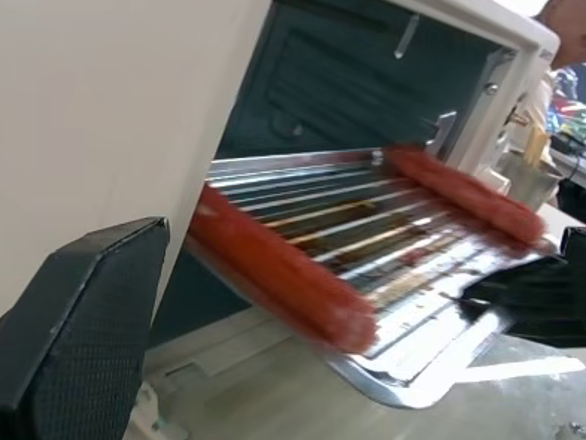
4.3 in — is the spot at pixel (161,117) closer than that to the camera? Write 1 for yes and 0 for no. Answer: 0
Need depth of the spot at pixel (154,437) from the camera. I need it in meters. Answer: Around 0.220 m
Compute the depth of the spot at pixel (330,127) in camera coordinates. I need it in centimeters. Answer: Around 46.2 cm
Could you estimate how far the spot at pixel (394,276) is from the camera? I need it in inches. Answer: Around 10.1 in
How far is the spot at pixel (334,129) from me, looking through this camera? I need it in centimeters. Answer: Around 46.1 cm
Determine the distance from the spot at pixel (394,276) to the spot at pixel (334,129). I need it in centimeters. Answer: Around 22.6 cm
